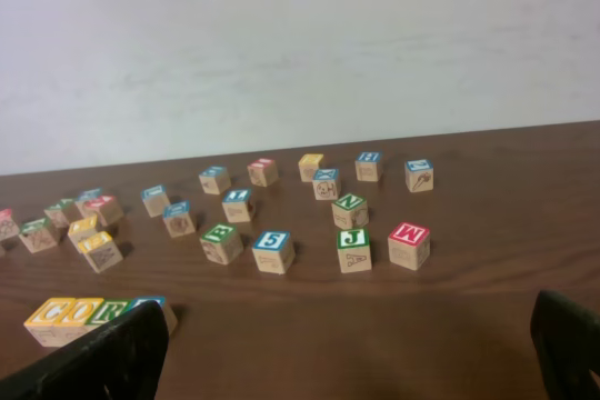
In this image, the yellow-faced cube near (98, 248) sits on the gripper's left.
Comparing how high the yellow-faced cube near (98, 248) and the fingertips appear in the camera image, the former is higher.
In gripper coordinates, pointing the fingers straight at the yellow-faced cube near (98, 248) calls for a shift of 270 mm to the left and 143 mm down.
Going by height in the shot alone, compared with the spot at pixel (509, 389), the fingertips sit higher.
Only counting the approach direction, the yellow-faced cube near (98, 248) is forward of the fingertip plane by 263 mm.
